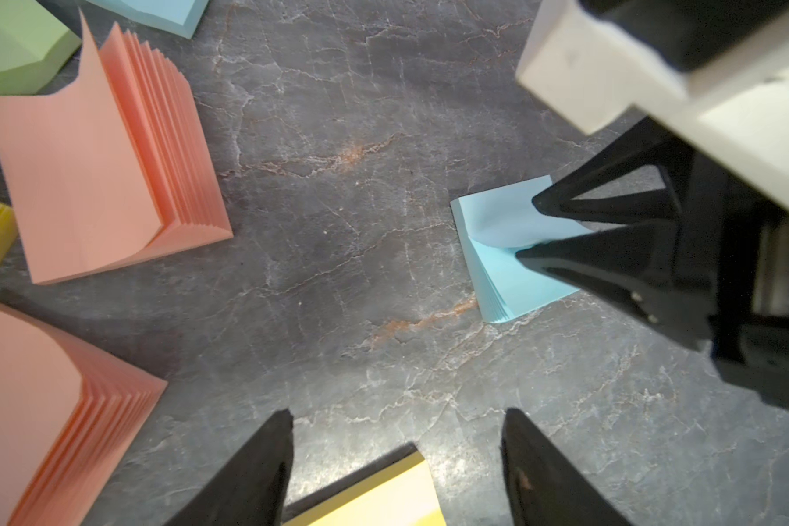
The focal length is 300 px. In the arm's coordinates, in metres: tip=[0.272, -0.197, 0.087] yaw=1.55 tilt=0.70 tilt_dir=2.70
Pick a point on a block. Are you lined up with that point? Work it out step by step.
Block: at (513, 287)
Going straight down, the gripper lands at: (349, 378)
Error right in the image: about 0.091 m
Error up in the image: about 0.046 m
Image right, in the arm's axes = (cos(yaw), sin(yaw)) = (cos(1.55), sin(1.55)) = (0.021, 1.000)
Image up, in the arm's axes = (-sin(yaw), cos(yaw)) = (-1.000, 0.021)
Move = error right * image right + error up * image up = 0.091 * (0.021, 1.000) + 0.046 * (-1.000, 0.021) = (-0.044, 0.092) m
Target = tip + move = (0.272, -0.197) + (-0.044, 0.092) = (0.228, -0.105) m
Length of the move = sqrt((-0.044)^2 + 0.092^2) = 0.102 m
Lined up (within 0.02 m)? 0.102 >= 0.02, so no
